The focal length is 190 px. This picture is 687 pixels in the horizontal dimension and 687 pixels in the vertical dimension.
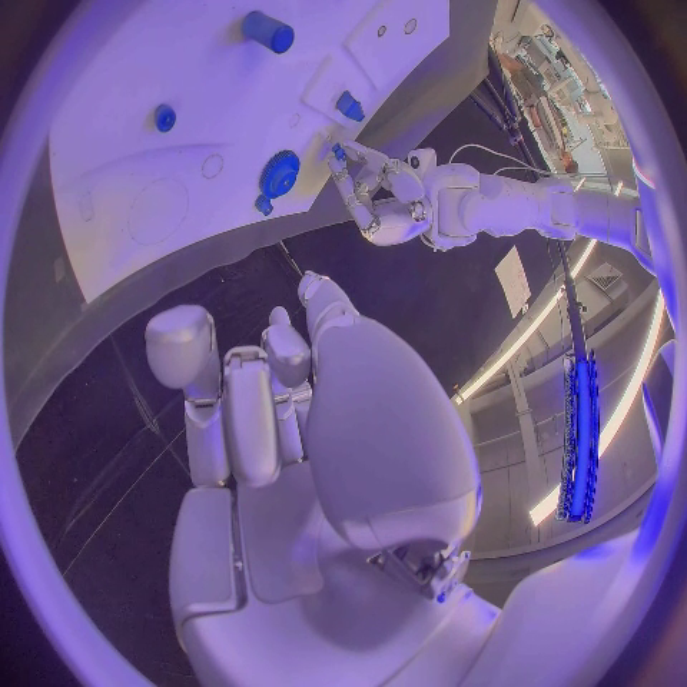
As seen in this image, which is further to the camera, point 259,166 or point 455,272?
point 455,272

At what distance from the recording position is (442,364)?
1.009 m

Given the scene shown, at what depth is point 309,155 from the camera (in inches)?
9.18

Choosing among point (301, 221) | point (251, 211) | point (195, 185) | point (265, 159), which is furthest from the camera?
point (301, 221)

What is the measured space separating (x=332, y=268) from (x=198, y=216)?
2.884 feet

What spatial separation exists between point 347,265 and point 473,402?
2846 mm

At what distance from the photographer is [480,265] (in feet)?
2.885

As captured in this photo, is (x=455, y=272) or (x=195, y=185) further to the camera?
(x=455, y=272)

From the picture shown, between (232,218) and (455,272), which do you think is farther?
(455,272)

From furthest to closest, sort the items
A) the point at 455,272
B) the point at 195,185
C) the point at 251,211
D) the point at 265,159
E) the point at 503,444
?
the point at 503,444
the point at 455,272
the point at 251,211
the point at 265,159
the point at 195,185

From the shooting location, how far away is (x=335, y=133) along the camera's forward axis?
22.5 cm

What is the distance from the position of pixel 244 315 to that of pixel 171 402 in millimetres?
411

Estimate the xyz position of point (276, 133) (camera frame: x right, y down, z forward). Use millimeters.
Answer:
(-66, -187, 162)

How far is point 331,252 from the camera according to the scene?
99.2cm

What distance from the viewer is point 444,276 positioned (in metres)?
0.927

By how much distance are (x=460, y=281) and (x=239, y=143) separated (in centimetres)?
110.4

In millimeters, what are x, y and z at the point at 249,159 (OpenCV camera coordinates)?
(-97, -164, 166)

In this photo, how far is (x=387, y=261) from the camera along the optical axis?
0.970 meters

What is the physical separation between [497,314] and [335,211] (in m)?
1.055

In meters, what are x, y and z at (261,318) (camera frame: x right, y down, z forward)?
(-0.337, -0.087, 0.826)

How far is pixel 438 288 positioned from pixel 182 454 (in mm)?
1308

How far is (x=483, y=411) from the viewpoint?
2535mm

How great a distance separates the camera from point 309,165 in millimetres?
255
